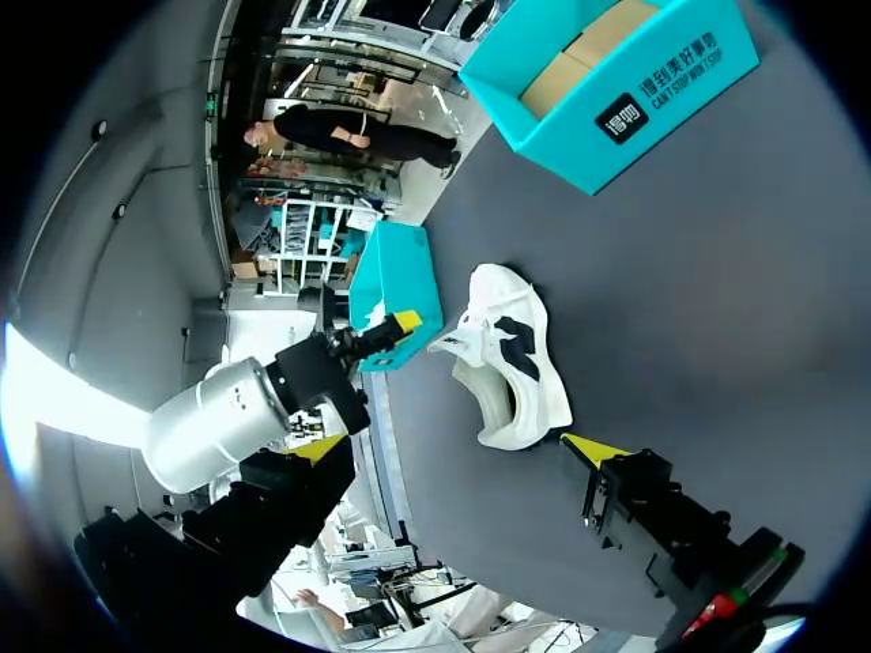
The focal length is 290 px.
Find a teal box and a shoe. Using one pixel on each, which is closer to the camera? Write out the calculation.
Teal box: at (395, 275), depth: about 63.5 cm
Shoe: at (497, 339), depth: about 37.5 cm
Compare the depths: 37.5 < 63.5
Answer: shoe
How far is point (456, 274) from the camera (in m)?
0.611
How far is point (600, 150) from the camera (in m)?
0.243
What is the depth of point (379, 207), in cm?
326.7
